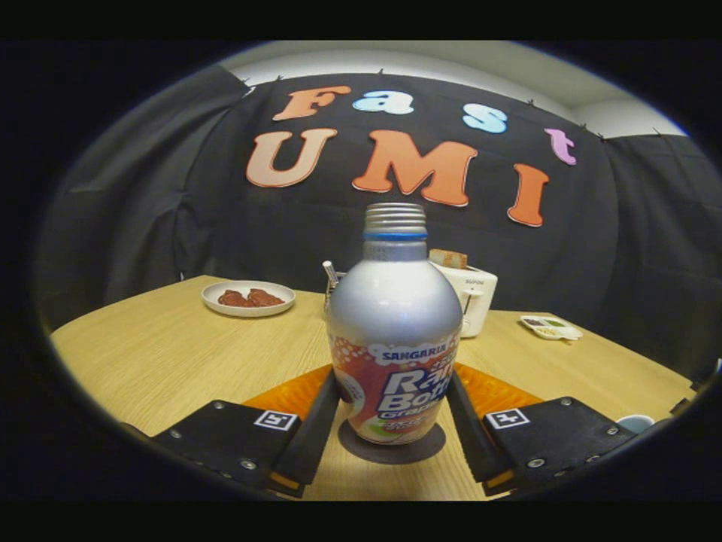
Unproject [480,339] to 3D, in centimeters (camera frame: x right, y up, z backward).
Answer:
(24.1, -15.9, -43.8)

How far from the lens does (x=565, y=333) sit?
1.452ft

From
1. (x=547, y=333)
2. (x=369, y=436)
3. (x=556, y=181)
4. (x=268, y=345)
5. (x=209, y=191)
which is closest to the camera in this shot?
(x=369, y=436)

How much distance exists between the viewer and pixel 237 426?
0.065m

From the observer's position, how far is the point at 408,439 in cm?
11.6

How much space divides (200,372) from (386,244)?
0.283m

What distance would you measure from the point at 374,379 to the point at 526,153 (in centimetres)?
98.8

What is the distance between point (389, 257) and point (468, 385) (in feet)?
0.279

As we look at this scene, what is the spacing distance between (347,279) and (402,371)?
0.052 metres

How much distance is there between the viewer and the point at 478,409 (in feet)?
0.262

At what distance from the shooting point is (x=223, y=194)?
2.716 ft

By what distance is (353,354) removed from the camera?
0.099 metres

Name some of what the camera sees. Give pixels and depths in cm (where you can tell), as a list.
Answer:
- toaster (473,296): 40.6 cm
- small tray (551,327): 48.8 cm
- wooden table (153,354)
- dark round coaster (389,451): 14.8 cm
- upright aluminium juice bottle (393,324): 9.1 cm

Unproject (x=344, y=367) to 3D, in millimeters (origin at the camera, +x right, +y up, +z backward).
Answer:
(-9, -51, -107)

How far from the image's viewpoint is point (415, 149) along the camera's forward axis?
0.719m

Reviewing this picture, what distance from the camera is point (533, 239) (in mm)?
694

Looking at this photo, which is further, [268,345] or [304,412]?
[268,345]

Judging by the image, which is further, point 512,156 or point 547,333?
point 512,156
